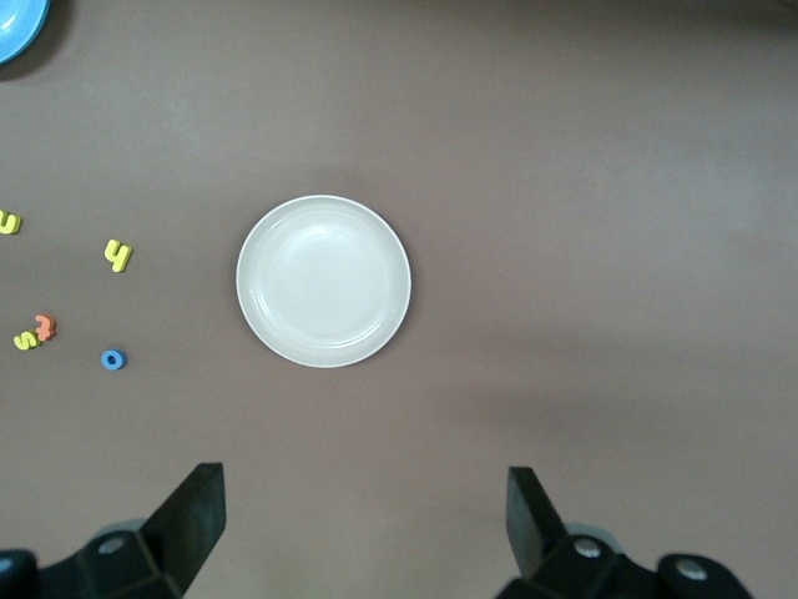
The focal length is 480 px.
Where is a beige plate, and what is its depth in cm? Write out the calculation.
Position in the image: (322, 281)
Edge pixels: (236, 281), (410, 281)
Span in the image = 410 − 236 = 174 px
Physical span ≈ 20.0 cm
Depth = focal length × physical span ÷ span in the image = 480 × 20.0 ÷ 174 = 55.2 cm
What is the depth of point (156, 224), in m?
0.560
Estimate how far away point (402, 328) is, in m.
0.587
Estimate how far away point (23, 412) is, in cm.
59.8
